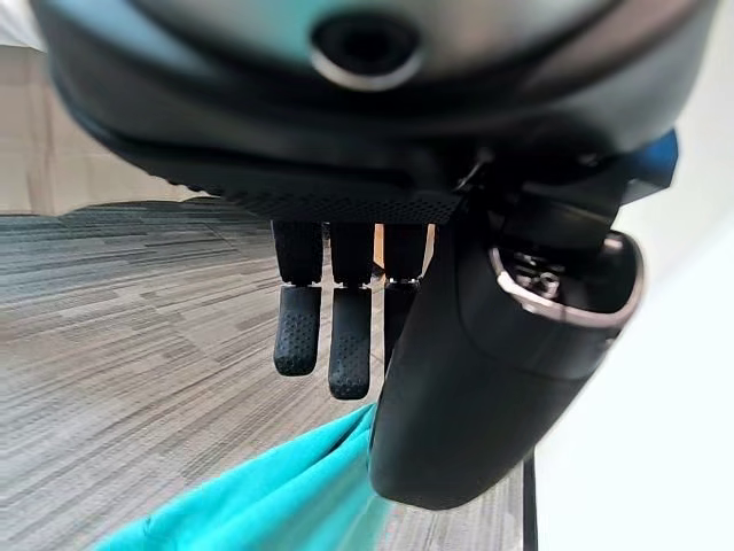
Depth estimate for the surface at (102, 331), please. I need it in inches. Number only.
27.7
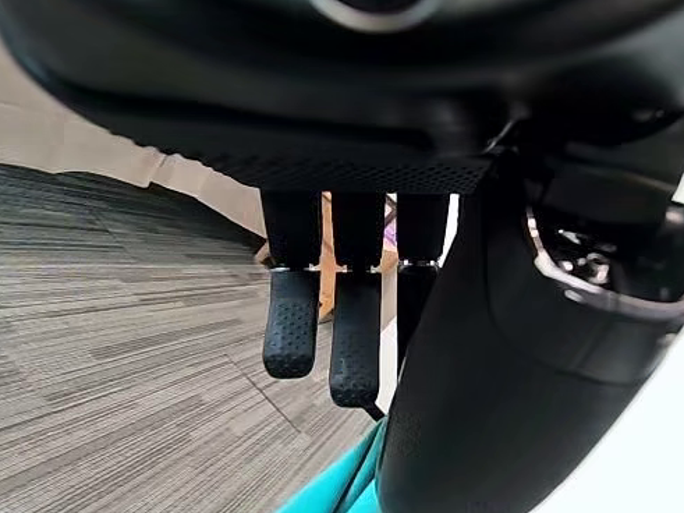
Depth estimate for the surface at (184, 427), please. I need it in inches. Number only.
32.1
